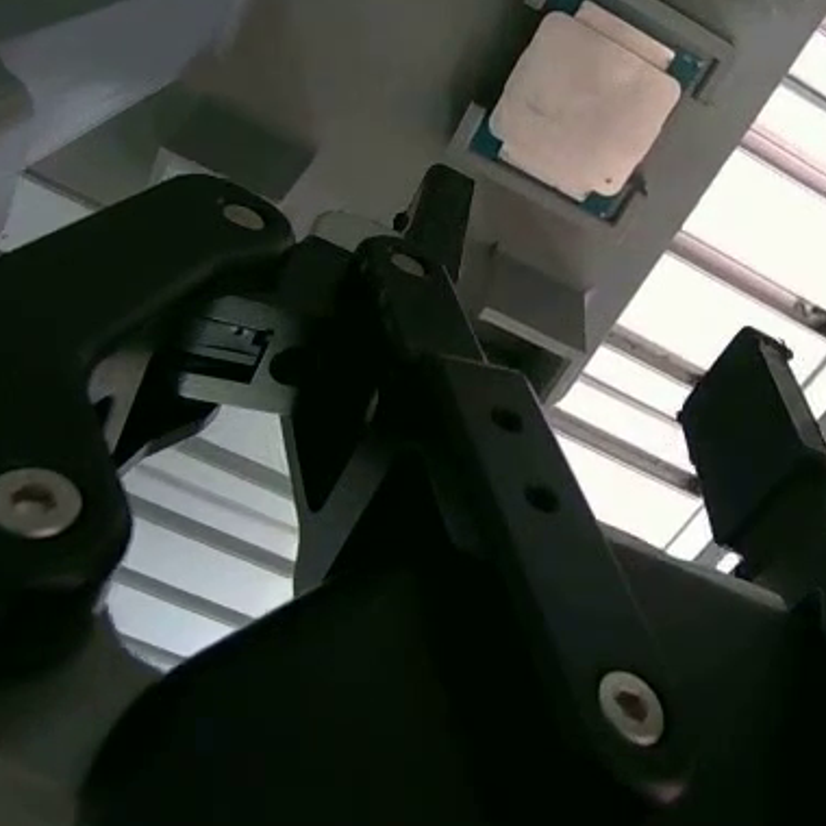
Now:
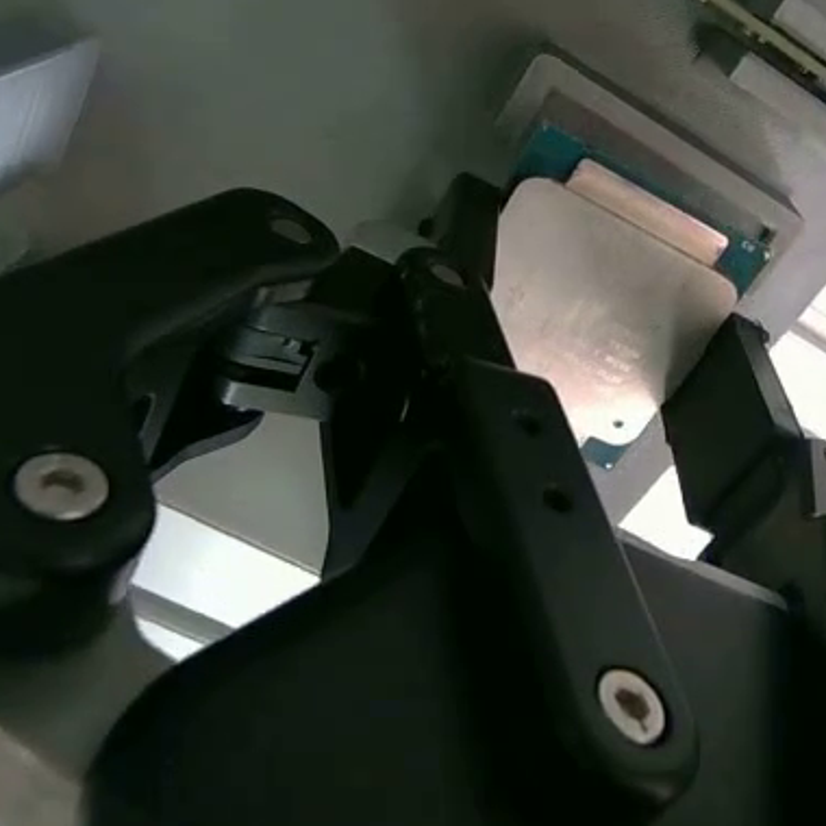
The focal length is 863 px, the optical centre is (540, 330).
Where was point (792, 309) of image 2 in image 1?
[737, 128]
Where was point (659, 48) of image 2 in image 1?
out of view
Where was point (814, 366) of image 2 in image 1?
[762, 172]
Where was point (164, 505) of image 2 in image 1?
hidden
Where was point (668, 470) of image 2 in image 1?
[660, 258]
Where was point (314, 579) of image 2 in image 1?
hidden
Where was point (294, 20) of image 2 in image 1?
out of view
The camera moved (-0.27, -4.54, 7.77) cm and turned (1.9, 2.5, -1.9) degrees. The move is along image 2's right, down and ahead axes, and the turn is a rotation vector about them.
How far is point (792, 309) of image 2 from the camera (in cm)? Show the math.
Same point in image 1: (737, 128)
Lens distortion: small
Without the rotation = (737, 128) rotated by (-1.9, -2.5, 1.9) degrees = (703, 166)
Shift in y = 166 - 309 = -143 px
Pixels from centre = 166 - 330 = -164 px
Depth = (focal length · move down - pixels from centre · move ahead) / shift = (863 · (-4.54) - (-164) · 7.77) / (-143) = (-3918.02 - (-1274.28)) / (-143) = -2643.74 / (-143) = 18.5 cm
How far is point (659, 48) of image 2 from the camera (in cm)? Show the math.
Same point in image 1: out of view, so can't triangulate
Depth by eye ≈ 15.3 cm
